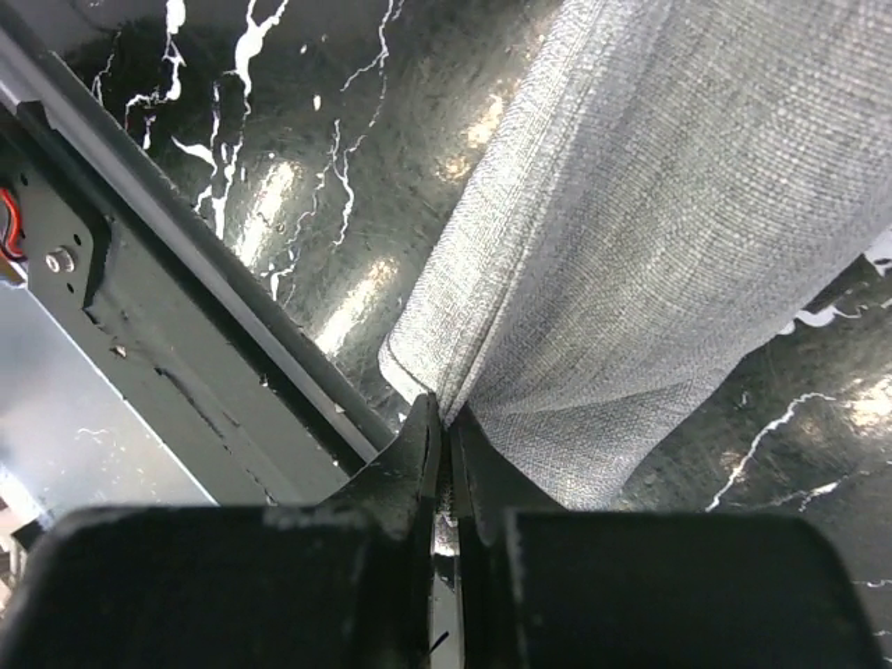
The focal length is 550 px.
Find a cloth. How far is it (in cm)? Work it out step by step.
Pixel: (683, 173)
Edge pixels: (497, 131), (810, 297)
Size in the image = sqrt((810 - 497)**2 + (297 - 131)**2) = 354 px
True size ~ 7.8 cm
Depth = focal length * true size / size in the image = 550 * 7.8 / 354 = 12.1 cm
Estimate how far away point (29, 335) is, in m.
0.367
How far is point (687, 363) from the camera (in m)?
0.130
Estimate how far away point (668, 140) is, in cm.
11.0
